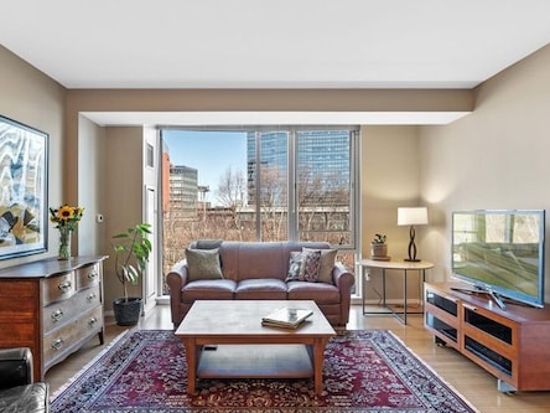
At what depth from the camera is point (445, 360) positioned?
3.22 meters

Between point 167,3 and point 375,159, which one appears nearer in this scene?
point 167,3

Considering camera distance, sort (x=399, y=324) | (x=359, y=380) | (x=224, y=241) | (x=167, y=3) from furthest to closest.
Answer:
(x=224, y=241), (x=399, y=324), (x=359, y=380), (x=167, y=3)

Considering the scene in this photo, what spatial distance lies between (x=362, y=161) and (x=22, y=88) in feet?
12.6

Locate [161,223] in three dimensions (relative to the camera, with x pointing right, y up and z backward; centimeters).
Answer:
(-157, -24, -506)

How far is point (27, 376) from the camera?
1.71 metres

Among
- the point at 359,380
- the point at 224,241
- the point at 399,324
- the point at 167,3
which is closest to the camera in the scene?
the point at 167,3

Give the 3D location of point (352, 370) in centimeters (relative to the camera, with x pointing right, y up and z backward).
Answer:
(61, -130, -296)

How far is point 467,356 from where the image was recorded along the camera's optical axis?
304 cm

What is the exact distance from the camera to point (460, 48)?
307cm

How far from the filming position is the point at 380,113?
4064 millimetres

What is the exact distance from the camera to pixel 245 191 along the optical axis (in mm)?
5111

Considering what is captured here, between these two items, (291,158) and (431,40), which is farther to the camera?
(291,158)

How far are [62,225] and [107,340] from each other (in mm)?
1221

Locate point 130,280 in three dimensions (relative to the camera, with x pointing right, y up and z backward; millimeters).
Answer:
(-1641, -845, -4136)

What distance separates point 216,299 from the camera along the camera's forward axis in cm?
384

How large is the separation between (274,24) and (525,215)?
2.27m

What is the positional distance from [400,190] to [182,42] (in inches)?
134

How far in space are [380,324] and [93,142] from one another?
12.8ft

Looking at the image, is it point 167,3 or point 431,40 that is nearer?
point 167,3

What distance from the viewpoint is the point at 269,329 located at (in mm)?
2596

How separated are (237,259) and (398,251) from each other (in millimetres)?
2155

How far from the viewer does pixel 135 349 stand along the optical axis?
3.33m
